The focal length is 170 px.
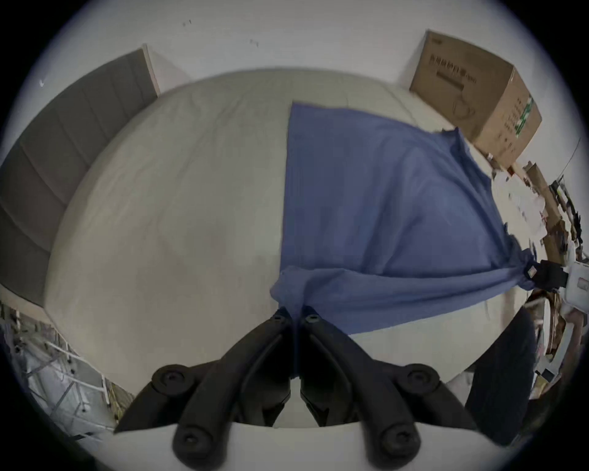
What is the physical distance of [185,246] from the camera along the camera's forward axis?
6.64 inches

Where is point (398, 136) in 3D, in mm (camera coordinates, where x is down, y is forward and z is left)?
(-203, 277, -211)

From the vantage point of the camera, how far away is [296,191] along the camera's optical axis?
20.4cm

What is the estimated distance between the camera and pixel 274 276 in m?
0.160

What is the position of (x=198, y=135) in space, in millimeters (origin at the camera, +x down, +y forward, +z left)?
(-196, 269, 186)

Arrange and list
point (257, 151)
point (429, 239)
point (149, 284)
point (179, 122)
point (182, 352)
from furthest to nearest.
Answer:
1. point (179, 122)
2. point (257, 151)
3. point (429, 239)
4. point (149, 284)
5. point (182, 352)

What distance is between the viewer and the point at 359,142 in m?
0.256

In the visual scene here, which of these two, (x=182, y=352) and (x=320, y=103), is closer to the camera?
(x=182, y=352)

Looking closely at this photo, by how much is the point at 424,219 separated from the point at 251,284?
0.226 m

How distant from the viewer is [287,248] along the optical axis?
17.3 centimetres

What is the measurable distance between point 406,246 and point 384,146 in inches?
7.52

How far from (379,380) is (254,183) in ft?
0.716

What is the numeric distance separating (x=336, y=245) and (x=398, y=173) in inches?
6.63

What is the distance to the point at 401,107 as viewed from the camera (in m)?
0.407

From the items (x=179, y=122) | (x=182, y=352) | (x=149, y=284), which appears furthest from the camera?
(x=179, y=122)

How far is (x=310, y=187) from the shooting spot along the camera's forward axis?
0.207 m

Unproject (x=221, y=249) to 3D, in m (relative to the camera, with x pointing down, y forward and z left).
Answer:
(0.014, 0.169, 0.075)

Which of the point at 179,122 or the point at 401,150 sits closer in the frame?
the point at 401,150

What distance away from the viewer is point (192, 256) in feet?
0.537

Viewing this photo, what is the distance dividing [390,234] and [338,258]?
70mm

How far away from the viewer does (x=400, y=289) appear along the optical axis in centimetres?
15.9

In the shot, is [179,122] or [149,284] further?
[179,122]

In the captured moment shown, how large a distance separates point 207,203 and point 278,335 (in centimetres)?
17.6
